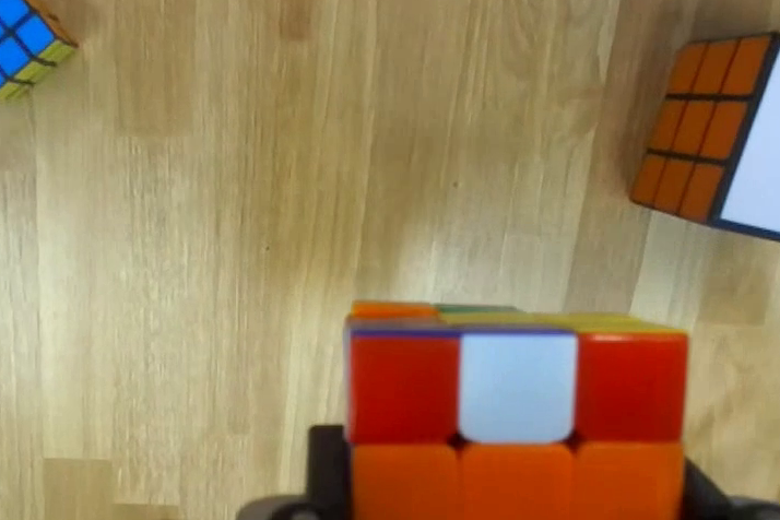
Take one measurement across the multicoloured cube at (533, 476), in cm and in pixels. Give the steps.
Actual span ~ 5.7 cm
Endpoints: (352, 470), (681, 481)
Span in the image = sqrt((681 - 352)**2 + (481 - 470)**2) = 329 px
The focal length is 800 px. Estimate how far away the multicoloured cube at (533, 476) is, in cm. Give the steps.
Depth = focal length * actual span / span in the image = 800 * 5.7 / 329 = 13.9 cm
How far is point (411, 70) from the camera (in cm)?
26.9
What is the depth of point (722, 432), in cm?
32.4
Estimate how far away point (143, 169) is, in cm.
27.2
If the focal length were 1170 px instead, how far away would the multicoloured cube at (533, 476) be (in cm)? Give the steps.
Depth = focal length * actual span / span in the image = 1170 * 5.7 / 329 = 20.3 cm
